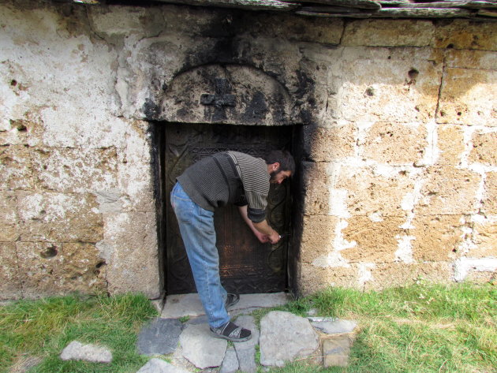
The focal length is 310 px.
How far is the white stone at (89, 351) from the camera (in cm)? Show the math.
Edges: (62, 350), (112, 354)
Physical size ~ 36.8 cm
Apparent size = sqrt((112 - 62)**2 + (354 - 350)**2) = 50 px
Depth = focal length * physical size / apparent size = 310 * 36.8 / 50 = 228.2 cm
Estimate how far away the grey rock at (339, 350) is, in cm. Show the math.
Edges: (337, 334), (337, 366)
Physical size ~ 24.3 cm
Apparent size = 366 - 334 = 32 px
Depth = focal length * physical size / apparent size = 310 * 24.3 / 32 = 235.4 cm
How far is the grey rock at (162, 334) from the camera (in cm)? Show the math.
Edges: (137, 336), (179, 336)
Physical size ~ 33.3 cm
Apparent size = 179 - 137 = 42 px
Depth = focal length * physical size / apparent size = 310 * 33.3 / 42 = 245.8 cm
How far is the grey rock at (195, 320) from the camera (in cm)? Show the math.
Edges: (186, 322), (207, 320)
Physical size ~ 18.6 cm
Apparent size = sqrt((207 - 186)**2 + (322 - 320)**2) = 21 px
Depth = focal length * physical size / apparent size = 310 * 18.6 / 21 = 274.6 cm
